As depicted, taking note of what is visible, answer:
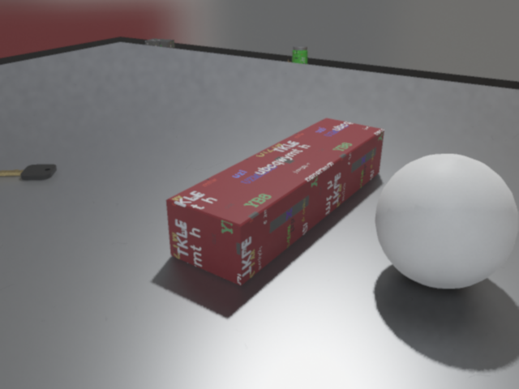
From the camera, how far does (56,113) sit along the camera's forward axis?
1.724ft

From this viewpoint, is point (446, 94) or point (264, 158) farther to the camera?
point (446, 94)

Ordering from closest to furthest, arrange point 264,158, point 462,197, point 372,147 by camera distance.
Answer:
1. point 462,197
2. point 264,158
3. point 372,147

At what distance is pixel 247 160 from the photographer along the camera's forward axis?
314 millimetres

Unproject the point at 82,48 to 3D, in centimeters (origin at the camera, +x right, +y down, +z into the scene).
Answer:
(-187.9, -155.3, 530.9)

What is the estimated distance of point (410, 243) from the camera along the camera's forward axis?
22.8cm

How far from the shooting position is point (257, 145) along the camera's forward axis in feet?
1.448

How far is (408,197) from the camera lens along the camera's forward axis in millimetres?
230

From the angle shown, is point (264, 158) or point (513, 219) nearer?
point (513, 219)

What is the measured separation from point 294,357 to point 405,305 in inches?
2.58

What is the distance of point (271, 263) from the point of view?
10.81 inches

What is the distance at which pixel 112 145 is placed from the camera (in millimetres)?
439

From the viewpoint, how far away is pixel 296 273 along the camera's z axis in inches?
10.48

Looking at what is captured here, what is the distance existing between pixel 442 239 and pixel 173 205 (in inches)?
5.24

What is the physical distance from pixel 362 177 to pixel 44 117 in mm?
336

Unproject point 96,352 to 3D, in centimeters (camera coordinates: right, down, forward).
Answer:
(-7.0, 6.7, 21.3)

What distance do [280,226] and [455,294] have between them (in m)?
0.095
